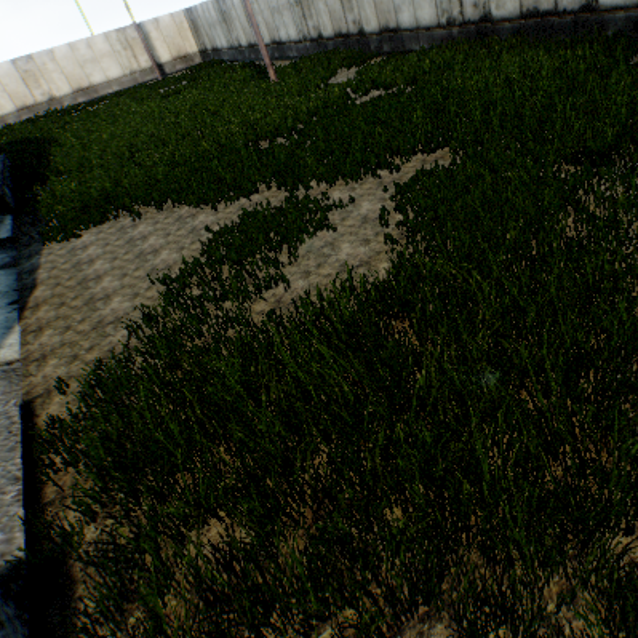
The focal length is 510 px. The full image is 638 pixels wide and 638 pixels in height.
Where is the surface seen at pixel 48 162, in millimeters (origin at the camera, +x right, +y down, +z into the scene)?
(-8961, -5355, 18505)

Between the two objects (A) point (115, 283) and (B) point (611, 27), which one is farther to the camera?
(B) point (611, 27)

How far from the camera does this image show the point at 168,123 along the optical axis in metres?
19.2

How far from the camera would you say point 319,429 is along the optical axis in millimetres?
4183

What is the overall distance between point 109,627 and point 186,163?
11.5 metres

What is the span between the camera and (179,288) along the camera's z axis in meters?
7.57

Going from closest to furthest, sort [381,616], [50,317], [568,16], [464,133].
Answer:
[381,616] < [50,317] < [464,133] < [568,16]

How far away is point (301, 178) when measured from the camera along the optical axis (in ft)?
32.9

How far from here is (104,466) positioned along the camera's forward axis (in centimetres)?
476

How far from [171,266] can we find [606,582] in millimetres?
7521

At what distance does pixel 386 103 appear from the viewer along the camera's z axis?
42.1 feet

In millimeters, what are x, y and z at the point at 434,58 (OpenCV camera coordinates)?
(3384, -7618, 14320)

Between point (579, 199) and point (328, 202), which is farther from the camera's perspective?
point (328, 202)

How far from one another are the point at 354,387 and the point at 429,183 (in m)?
4.54

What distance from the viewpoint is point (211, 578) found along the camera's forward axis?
316 centimetres

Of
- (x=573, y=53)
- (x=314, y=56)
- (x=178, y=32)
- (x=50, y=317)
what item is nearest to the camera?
(x=50, y=317)

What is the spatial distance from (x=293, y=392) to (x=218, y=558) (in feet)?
4.21

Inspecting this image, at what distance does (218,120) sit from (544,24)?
33.1 feet

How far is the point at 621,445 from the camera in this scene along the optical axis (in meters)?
3.12

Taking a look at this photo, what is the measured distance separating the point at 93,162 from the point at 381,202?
1091 centimetres

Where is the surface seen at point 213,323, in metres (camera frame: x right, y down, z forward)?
(-1.24, 0.04, 6.48)

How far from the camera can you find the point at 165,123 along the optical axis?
18.8 metres

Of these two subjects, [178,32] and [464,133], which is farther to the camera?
[178,32]
